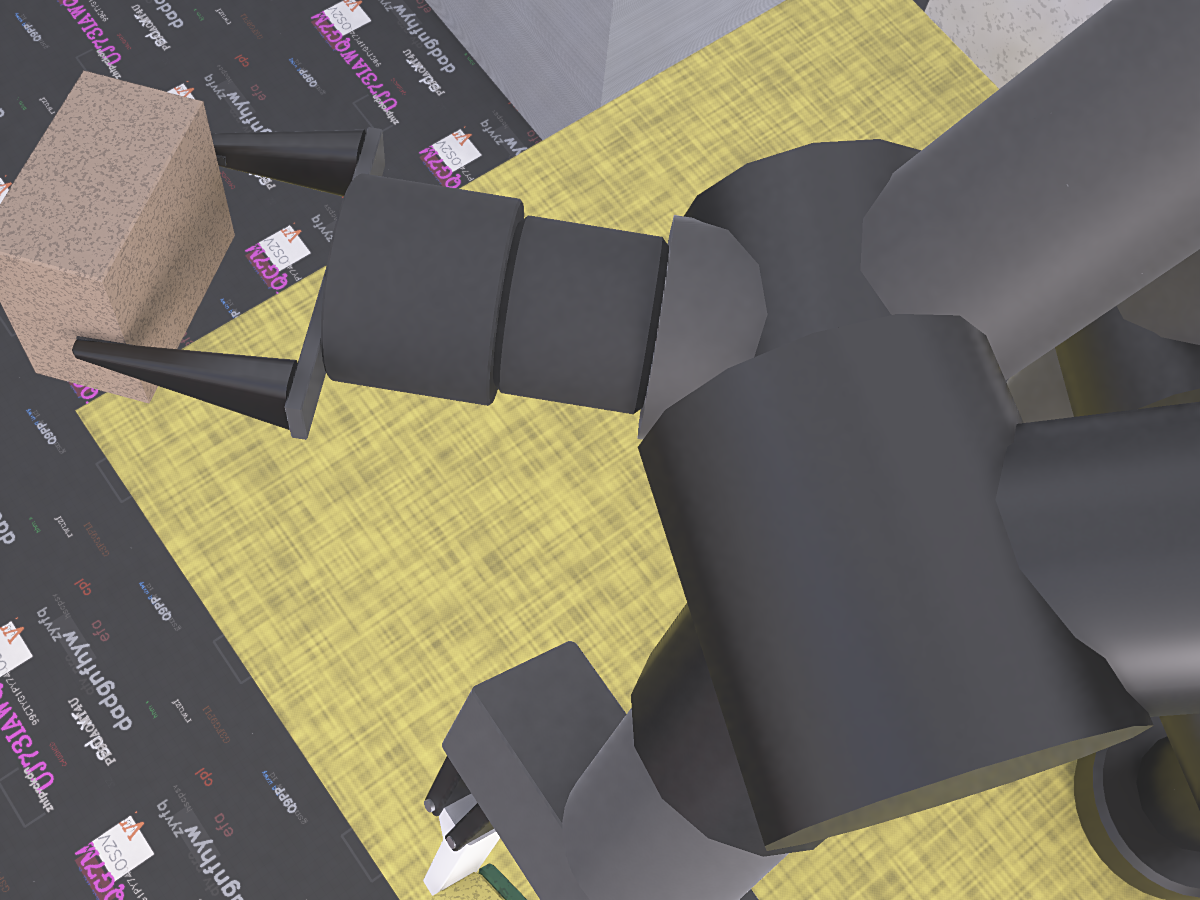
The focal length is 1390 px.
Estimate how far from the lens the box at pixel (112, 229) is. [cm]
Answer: 47.2
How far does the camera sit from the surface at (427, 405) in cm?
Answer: 85.6
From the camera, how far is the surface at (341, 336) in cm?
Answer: 48.8
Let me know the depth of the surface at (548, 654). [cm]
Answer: 43.6
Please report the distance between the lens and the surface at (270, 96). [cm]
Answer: 202.2
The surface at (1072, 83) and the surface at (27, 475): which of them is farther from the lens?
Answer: surface at (27, 475)
